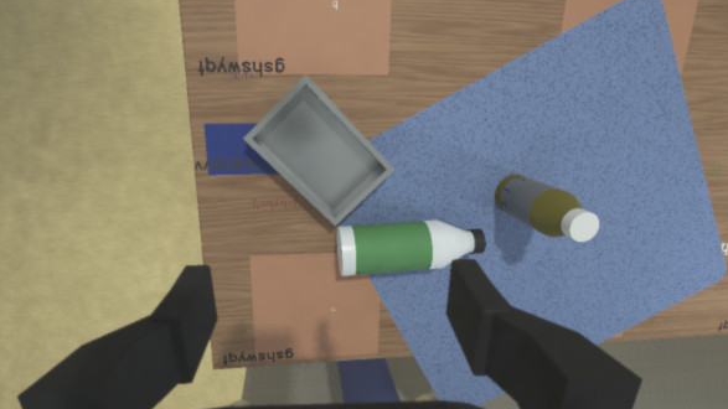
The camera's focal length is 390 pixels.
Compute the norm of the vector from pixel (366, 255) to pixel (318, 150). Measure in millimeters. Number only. 132
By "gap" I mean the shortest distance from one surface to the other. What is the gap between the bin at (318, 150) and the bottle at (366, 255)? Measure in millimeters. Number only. 7
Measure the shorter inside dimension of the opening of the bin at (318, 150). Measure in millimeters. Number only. 79
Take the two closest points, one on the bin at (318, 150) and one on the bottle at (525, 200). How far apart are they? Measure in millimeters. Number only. 145
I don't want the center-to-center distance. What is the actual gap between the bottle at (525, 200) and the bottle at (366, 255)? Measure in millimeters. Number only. 39
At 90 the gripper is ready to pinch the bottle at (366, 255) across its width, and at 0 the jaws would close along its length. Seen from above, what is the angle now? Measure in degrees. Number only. 1
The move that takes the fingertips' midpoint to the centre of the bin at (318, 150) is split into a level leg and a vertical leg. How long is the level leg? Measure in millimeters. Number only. 19
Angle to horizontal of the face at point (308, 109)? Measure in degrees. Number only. 0
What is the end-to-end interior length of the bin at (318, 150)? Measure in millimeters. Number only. 126
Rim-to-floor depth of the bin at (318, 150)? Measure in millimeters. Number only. 31
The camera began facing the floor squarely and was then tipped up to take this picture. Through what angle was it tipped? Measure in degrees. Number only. 20
